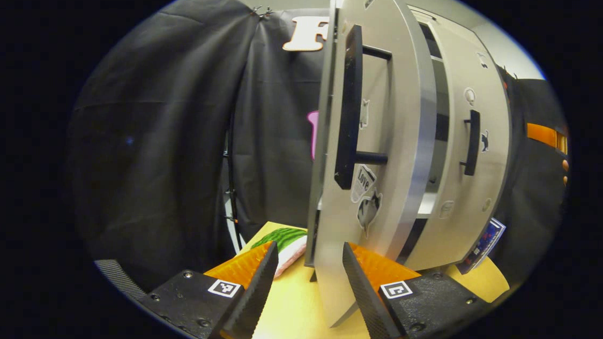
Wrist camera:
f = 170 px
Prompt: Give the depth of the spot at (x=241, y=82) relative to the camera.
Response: Somewhere near 63.9 cm.

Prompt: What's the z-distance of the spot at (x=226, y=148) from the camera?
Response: I'd estimate 69.1 cm.

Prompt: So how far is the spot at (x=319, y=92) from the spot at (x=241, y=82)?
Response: Around 35.2 cm, point to point.

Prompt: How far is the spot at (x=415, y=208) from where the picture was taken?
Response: 9.0 cm from the camera.

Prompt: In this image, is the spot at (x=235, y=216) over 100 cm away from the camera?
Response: no

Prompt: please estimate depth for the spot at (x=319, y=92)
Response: Somewhere near 62.0 cm.

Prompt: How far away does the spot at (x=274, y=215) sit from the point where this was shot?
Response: Roughly 81.2 cm from the viewpoint.

